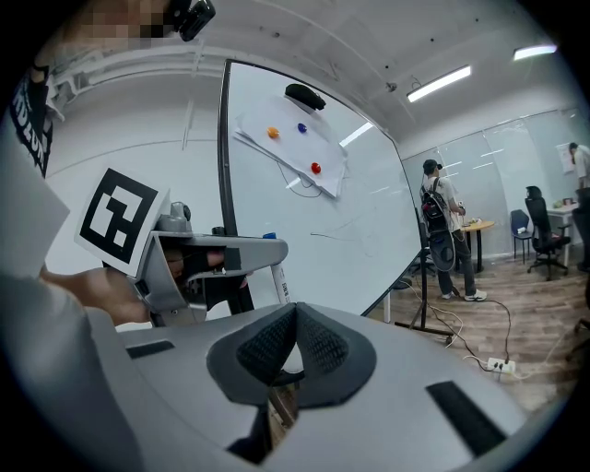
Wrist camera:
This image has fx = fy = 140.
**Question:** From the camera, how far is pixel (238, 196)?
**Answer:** 23.5 cm

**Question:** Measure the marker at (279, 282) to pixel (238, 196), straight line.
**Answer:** 16.6 cm

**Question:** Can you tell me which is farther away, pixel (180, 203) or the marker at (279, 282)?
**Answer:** the marker at (279, 282)

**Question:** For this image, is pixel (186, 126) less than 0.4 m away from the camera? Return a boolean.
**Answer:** false

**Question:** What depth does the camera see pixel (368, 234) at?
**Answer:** 43.1 cm

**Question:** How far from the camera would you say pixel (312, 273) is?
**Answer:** 29.6 cm

